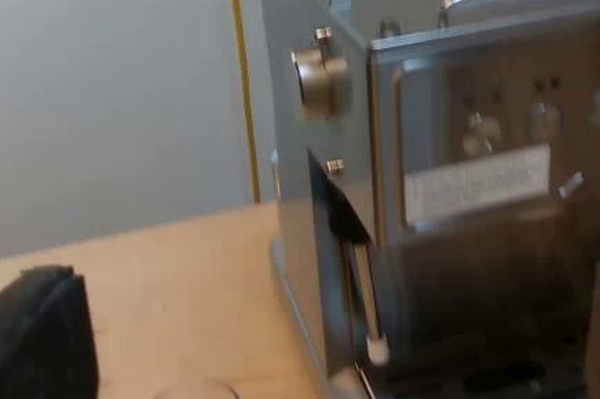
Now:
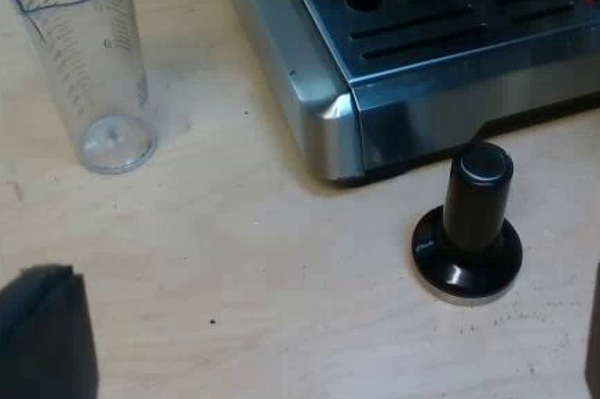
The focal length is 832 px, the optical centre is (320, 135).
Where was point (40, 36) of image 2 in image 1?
out of view
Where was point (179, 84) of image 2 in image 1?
out of view
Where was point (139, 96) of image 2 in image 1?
out of view
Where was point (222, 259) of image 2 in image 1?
out of view
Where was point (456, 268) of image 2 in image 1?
out of view
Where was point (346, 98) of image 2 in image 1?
out of view
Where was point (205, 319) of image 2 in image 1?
out of view
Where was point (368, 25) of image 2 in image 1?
out of view
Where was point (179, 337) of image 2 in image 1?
out of view
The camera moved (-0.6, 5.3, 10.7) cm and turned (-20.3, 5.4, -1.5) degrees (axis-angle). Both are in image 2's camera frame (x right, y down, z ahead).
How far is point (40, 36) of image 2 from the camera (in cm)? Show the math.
Match in image 1: out of view, so can't triangulate
Estimated depth ≈ 35.7 cm
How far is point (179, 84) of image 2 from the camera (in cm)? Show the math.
Match in image 1: out of view, so can't triangulate
Estimated depth ≈ 46.0 cm
